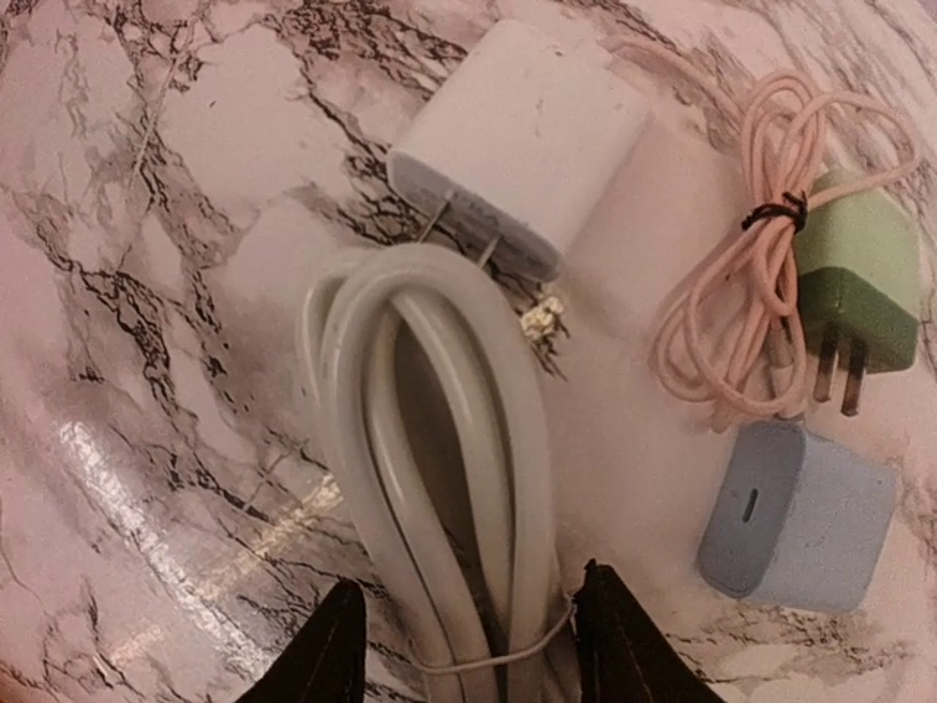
Q1. Imagine wiping the image blank with a sideways stroke beginning at the right border. Does the green charger located at <857, 252> vanish ahead of the centre point?
A1. yes

Q2. Suppose the image is rotated 180 degrees. Which of the white charger located at <524, 135> or the green charger located at <857, 252> would end up nearer the bottom edge?
A2. the white charger

Q3. If a tracker's offset is estimated x minus true x (rightward positive), and it put the estimate on the white charger located at <524, 135> when the truth was the green charger located at <857, 252>, is the offset negative or positive?
A3. negative

